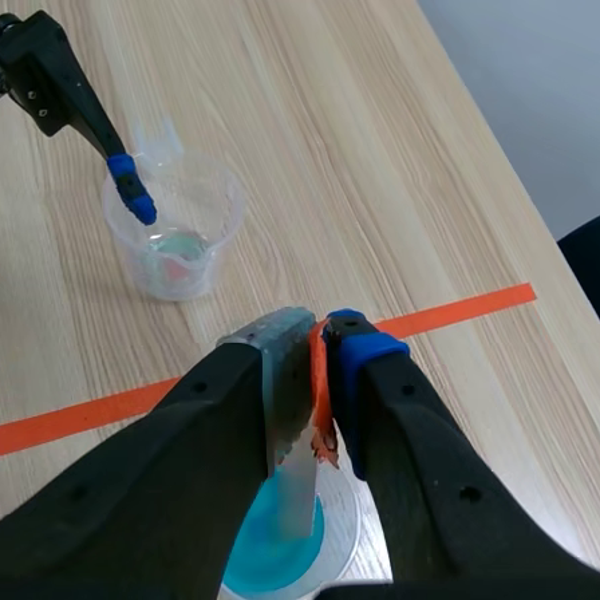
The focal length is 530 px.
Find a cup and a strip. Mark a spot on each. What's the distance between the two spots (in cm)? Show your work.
Cup: pixel (209, 200), depth ≈ 46.8 cm
Strip: pixel (31, 431), depth ≈ 34.9 cm
Offset in the image plane ≈ 20.1 cm
Depth offset = 46.8 − 34.9 = 11.9 cm
Distance = √(offset in the image plane² + depth offset²) = √(20.1² + 11.9²) = 23.4 cm
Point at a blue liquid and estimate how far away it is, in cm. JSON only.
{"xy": [265, 561], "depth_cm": 34.1}
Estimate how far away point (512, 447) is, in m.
0.455
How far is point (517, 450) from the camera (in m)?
0.455
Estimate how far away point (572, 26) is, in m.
0.835
